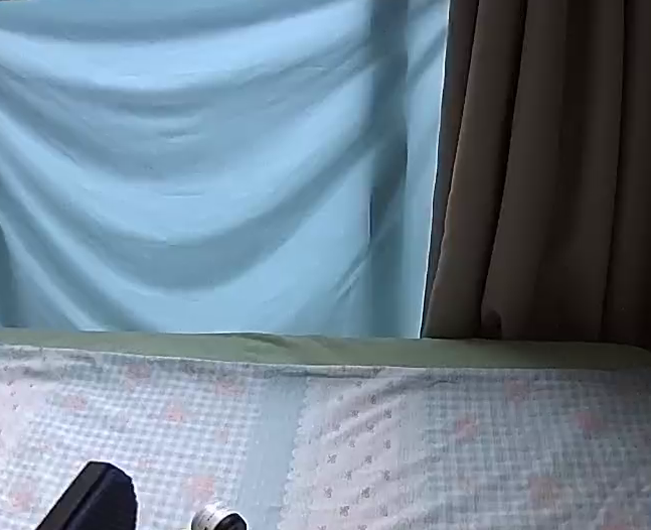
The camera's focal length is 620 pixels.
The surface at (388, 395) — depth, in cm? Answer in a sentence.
Looking through the camera, the surface at (388, 395) is about 90.6 cm away.

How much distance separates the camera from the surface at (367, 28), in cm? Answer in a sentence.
Measured from the camera, the surface at (367, 28) is 105.1 cm away.

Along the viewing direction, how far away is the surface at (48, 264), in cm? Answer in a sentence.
In camera coordinates, the surface at (48, 264) has a depth of 133.8 cm.

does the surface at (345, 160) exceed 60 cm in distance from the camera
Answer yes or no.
yes

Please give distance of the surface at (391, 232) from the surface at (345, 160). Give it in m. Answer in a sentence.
Measured point to point, the surface at (391, 232) and the surface at (345, 160) are 0.171 m apart.

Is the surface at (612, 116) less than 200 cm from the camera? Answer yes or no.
yes

